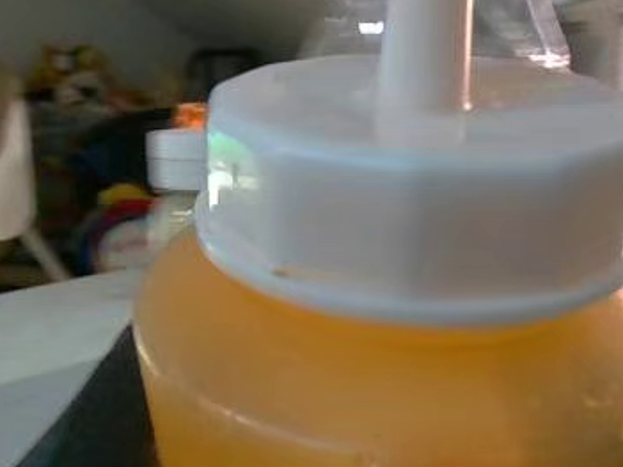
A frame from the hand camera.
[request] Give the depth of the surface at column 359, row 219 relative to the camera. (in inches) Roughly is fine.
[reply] Roughly 2in
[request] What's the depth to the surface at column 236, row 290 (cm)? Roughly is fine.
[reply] Roughly 6cm
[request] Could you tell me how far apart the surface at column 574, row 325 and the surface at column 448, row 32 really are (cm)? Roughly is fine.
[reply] Roughly 3cm
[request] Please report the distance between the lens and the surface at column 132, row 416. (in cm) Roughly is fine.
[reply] Roughly 6cm
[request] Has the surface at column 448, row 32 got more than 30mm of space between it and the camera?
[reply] Yes
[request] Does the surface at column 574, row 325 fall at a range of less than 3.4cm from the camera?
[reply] No
